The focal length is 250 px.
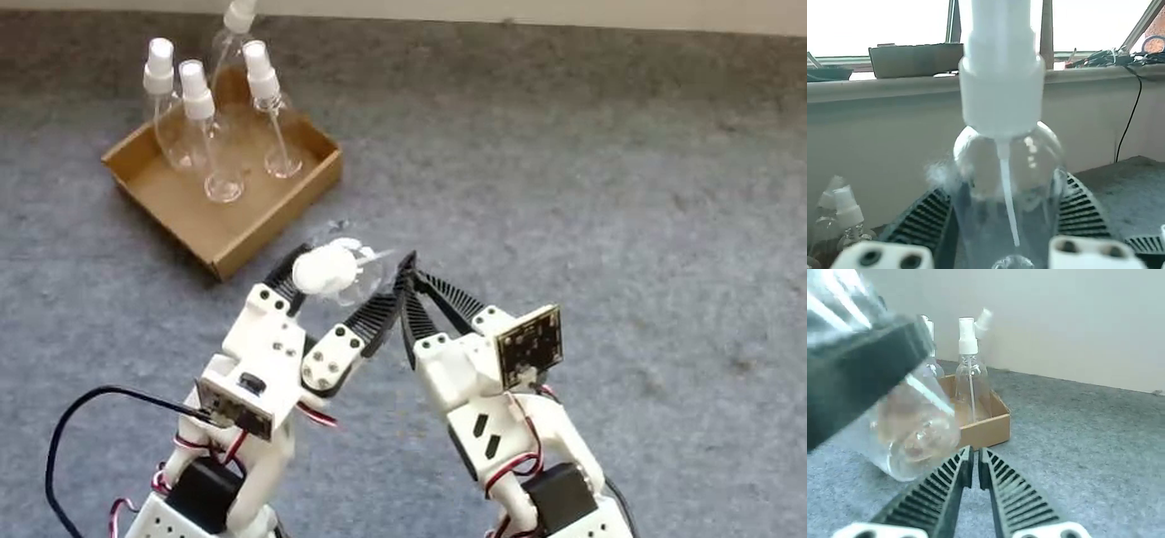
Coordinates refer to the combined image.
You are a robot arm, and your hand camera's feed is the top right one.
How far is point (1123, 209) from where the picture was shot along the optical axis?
1.352ft

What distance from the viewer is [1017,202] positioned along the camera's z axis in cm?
8.4

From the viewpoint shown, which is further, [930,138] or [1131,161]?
[1131,161]

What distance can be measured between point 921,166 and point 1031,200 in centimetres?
41.6

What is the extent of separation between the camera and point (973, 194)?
0.086m

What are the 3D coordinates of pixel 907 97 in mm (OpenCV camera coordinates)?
(-139, -65, 448)

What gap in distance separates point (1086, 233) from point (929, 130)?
420 mm

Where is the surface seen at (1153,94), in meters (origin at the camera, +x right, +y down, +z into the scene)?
(0.499, -0.117, 0.750)

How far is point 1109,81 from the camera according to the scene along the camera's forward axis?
66.4 cm

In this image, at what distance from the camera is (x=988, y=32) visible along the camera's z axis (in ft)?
0.214

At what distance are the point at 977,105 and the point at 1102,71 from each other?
643 mm

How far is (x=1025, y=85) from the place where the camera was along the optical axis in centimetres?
7.1

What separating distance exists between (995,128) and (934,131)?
41.4 cm

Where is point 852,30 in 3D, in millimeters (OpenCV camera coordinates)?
(-397, -309, 756)

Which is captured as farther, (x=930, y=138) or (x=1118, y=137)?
(x=1118, y=137)

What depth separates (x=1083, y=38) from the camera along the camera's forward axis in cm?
88.6

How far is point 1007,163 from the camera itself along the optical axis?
0.263 feet

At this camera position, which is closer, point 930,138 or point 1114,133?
point 930,138

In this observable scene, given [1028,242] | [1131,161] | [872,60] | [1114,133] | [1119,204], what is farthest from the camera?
[1114,133]

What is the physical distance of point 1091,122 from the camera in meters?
0.656

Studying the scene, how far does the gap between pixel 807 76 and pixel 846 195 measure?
0.211 metres

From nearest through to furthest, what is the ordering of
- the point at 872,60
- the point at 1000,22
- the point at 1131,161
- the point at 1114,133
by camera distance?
the point at 1000,22 → the point at 872,60 → the point at 1131,161 → the point at 1114,133
